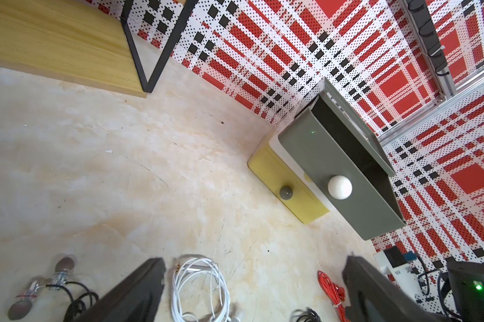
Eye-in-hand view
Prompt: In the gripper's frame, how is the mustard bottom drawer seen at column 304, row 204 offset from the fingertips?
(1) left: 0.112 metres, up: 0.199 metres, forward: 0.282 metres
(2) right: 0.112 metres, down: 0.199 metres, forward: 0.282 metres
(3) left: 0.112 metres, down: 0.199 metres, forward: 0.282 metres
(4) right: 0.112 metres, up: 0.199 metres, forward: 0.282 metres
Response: (2) right: 0.112 metres, down: 0.199 metres, forward: 0.282 metres

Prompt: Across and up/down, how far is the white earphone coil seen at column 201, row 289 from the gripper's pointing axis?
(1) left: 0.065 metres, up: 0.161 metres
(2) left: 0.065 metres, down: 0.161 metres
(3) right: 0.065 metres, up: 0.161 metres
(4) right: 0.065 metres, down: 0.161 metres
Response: (2) left: 0.065 metres, down: 0.161 metres

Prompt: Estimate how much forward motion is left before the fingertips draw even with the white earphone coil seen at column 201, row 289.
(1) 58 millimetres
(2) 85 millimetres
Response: (2) 85 millimetres

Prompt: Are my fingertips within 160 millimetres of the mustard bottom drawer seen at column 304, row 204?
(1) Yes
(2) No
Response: (2) No

